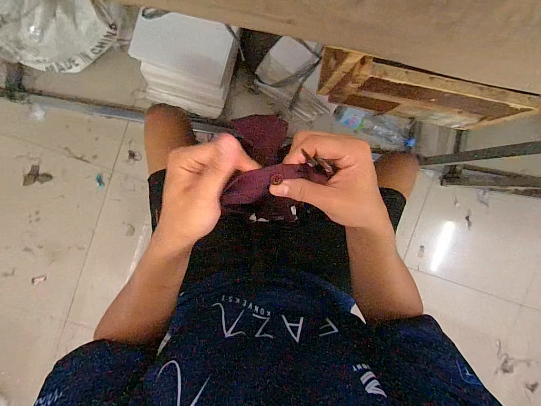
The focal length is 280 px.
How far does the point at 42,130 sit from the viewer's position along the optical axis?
39.76 inches

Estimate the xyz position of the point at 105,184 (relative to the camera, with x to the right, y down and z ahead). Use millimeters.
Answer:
(-612, -68, 1037)

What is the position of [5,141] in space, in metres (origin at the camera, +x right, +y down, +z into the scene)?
(-0.946, -0.220, 0.997)

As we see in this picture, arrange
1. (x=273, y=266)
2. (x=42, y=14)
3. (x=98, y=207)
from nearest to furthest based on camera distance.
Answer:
(x=273, y=266), (x=42, y=14), (x=98, y=207)

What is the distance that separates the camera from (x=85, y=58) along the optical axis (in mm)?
901

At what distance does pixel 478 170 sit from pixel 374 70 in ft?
3.06

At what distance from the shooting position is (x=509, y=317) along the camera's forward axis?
120.2 cm

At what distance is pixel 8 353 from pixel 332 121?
1.48 m

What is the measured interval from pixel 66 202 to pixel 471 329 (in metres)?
1.81

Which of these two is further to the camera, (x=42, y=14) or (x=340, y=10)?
(x=42, y=14)

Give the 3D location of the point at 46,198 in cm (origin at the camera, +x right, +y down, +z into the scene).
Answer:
(-81.9, -1.7, 102.4)

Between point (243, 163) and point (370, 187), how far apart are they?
122 millimetres

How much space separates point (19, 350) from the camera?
104.1 cm

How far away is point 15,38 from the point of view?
811 millimetres

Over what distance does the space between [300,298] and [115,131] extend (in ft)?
3.04

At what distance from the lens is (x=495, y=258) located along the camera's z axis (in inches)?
51.67

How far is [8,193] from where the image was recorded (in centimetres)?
101.7

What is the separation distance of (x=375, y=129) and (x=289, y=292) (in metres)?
0.82

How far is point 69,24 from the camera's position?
30.49 inches

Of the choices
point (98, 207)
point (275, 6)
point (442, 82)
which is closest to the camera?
point (275, 6)

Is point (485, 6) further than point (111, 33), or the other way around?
point (111, 33)

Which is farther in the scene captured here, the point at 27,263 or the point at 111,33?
the point at 27,263

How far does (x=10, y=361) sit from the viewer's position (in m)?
1.03
